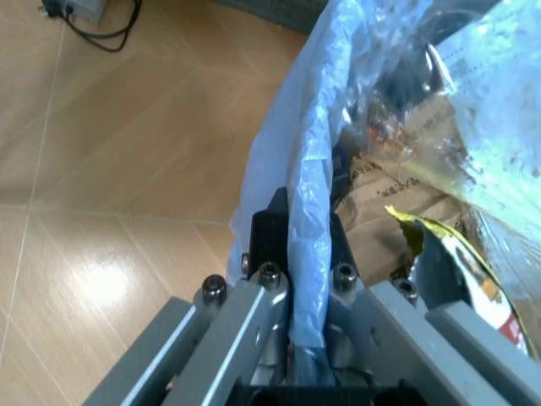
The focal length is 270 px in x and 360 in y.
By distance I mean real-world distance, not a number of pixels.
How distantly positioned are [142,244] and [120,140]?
0.780ft

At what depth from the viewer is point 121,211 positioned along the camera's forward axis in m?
0.755

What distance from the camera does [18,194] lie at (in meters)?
0.695

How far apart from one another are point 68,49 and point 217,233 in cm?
59.2

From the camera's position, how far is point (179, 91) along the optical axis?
2.845 ft

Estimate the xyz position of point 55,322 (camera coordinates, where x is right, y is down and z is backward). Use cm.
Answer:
(-52.3, 21.8, -66.7)

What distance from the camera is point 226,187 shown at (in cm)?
85.2

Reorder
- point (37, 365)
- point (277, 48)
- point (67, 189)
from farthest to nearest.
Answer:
point (277, 48), point (67, 189), point (37, 365)

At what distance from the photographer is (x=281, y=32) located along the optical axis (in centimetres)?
102.2

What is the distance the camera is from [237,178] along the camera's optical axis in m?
0.849

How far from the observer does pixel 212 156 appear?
858 mm

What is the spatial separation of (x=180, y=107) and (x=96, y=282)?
0.442m

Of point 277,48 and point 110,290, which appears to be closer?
point 110,290

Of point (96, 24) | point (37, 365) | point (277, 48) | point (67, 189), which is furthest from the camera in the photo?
point (277, 48)

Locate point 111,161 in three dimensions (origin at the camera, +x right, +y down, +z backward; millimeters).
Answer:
(-445, -91, -771)

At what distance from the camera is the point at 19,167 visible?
2.316ft

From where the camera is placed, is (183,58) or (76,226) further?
(183,58)

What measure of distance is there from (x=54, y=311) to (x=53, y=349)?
6.7 cm

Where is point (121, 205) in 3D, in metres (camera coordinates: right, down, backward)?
(-0.409, 0.004, -0.758)

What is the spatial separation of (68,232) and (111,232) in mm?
101

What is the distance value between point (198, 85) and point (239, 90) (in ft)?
0.447

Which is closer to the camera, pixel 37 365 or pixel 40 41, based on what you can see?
pixel 37 365

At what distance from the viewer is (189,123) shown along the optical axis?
857 mm
